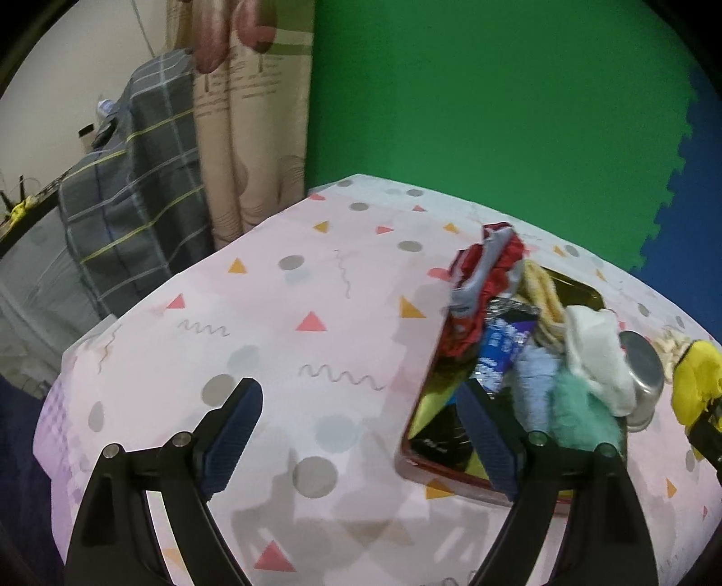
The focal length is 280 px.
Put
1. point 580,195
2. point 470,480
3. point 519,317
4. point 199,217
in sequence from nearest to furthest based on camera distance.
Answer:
point 470,480 → point 519,317 → point 580,195 → point 199,217

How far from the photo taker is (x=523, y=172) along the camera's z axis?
1.273 ft

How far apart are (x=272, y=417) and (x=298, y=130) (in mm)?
546

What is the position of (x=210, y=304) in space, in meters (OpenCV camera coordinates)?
(-0.165, -0.003, 0.278)

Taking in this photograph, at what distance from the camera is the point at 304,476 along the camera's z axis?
164mm

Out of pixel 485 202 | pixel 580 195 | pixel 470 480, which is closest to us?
pixel 470 480

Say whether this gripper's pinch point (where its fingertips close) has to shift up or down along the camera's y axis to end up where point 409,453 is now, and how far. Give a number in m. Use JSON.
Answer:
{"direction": "down", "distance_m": 0.047}

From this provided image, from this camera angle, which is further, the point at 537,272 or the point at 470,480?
the point at 537,272

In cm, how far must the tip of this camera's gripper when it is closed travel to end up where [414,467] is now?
6.6

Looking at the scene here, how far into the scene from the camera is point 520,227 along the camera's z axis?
0.415 m

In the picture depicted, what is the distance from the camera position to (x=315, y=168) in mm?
633

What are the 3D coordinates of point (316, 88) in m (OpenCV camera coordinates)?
(-0.099, -0.504, 0.491)

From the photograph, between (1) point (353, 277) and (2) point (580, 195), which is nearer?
(1) point (353, 277)

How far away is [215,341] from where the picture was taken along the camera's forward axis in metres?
0.242

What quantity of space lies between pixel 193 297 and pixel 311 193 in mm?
458

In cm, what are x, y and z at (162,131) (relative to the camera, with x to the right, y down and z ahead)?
(-47.5, -42.2, 44.4)

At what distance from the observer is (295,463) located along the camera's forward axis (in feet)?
0.561

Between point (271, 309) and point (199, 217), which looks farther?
point (199, 217)

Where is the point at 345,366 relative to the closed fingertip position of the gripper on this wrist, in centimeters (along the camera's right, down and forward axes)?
(-1.1, 1.5, 9.8)

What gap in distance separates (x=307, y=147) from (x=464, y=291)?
61.0 cm

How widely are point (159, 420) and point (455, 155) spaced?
0.580 m

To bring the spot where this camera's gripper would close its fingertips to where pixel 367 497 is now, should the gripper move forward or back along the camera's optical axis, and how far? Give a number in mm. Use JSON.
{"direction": "forward", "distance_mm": 25}

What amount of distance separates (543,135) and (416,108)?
241mm

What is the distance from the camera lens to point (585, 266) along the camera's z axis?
0.344 meters

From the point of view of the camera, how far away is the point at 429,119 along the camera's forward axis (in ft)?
1.394

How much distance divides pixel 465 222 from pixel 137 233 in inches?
26.82

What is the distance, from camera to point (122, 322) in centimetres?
25.0
